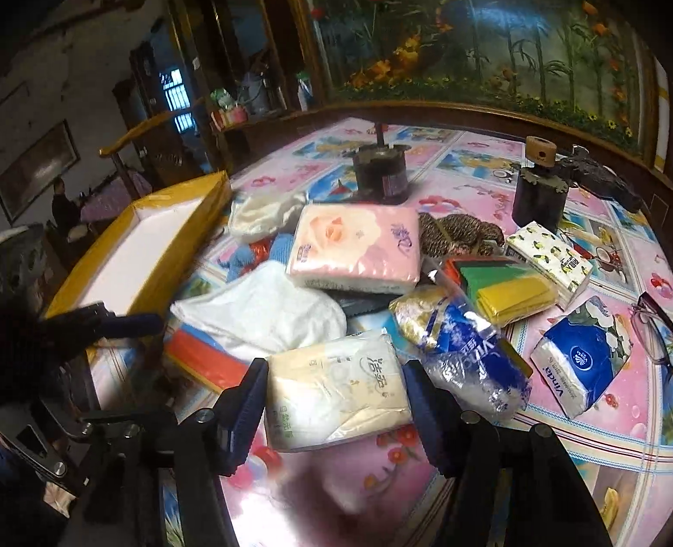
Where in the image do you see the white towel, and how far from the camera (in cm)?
[260, 311], 15.3 cm

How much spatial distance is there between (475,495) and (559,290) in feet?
0.570

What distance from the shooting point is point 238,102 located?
1609 mm

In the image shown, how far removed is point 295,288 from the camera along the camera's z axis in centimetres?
16.4

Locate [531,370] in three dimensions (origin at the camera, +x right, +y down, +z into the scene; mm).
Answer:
(104, 49, 107)

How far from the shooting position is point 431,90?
1.045 m

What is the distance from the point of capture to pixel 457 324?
12.6cm

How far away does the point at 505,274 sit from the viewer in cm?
14.1

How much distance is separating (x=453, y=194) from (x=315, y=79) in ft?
4.851

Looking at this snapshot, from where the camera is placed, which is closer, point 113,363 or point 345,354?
point 345,354

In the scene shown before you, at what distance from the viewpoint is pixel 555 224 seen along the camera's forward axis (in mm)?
202

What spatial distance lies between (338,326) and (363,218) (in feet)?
0.224

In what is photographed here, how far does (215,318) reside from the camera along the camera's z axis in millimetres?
153

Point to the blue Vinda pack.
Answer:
(578,358)

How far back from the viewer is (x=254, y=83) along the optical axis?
1.388 meters

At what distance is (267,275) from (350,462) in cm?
12.4

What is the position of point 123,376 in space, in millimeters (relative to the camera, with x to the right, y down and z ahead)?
(-200, 92, 176)

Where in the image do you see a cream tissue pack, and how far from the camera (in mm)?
(334,393), 104 mm

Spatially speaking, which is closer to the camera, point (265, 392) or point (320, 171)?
point (265, 392)

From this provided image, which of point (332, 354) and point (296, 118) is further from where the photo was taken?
point (296, 118)
